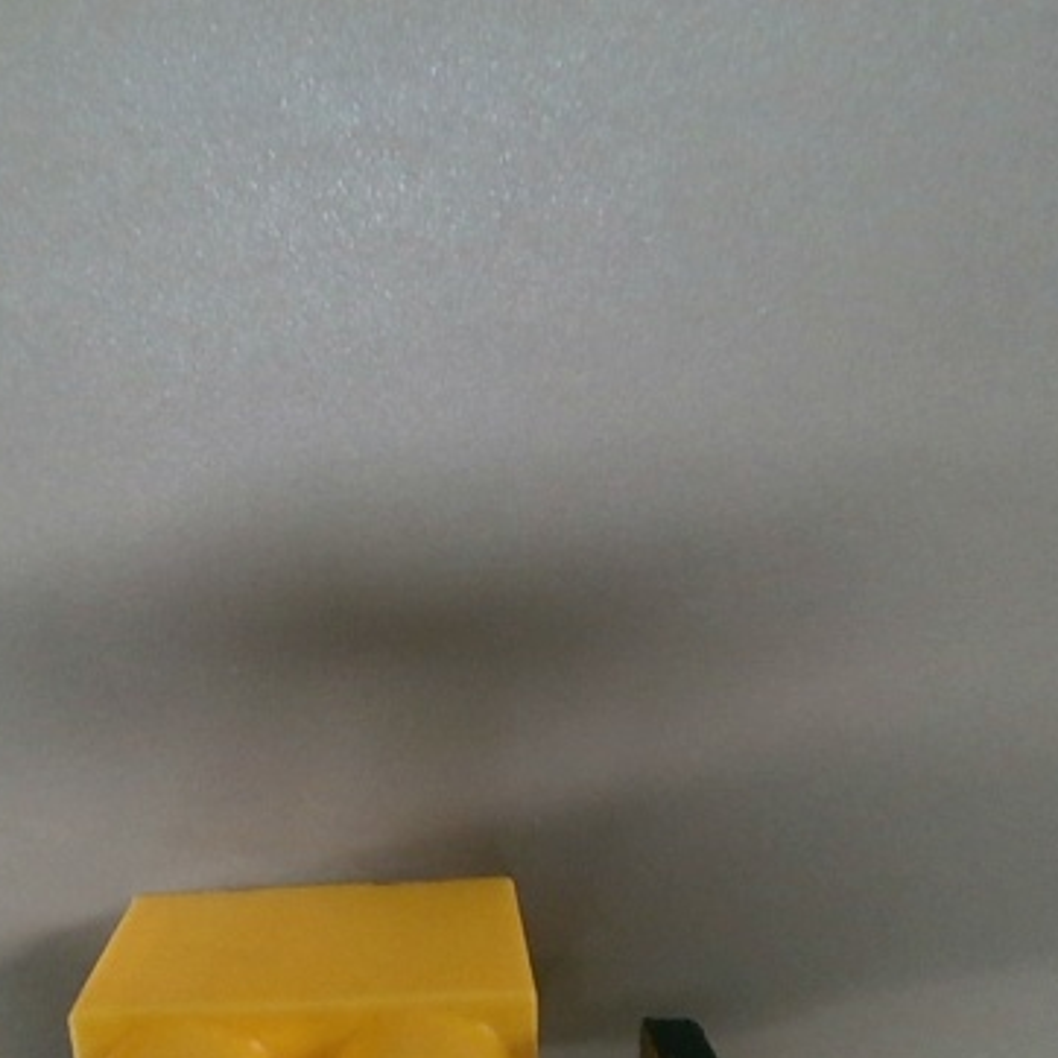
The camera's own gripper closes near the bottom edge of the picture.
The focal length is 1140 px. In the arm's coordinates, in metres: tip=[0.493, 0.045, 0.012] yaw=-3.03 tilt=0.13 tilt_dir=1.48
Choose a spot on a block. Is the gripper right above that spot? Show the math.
Block: pixel (282, 1044)
Going straight down, the gripper lands at: (315, 1046)
Offset right in the picture ~ -0.002 m
Offset up in the picture ~ 0.009 m
Picture right, in the arm's axes = (cos(yaw), sin(yaw)) = (cos(-3.03), sin(-3.03)) = (-0.994, -0.111)
Picture up, in the arm's axes = (-sin(yaw), cos(yaw)) = (0.111, -0.994)
Move = offset right * picture right + offset up * picture up = -0.002 * (-0.994, -0.111) + 0.009 * (0.111, -0.994) = (0.003, -0.009) m
Goal = tip + move = (0.493, 0.045) + (0.003, -0.009) = (0.496, 0.036) m
Length of the move = sqrt(0.003**2 + (-0.009)**2) = 0.009 m
Lined up (within 0.02 m)? 0.009 < 0.02, so yes
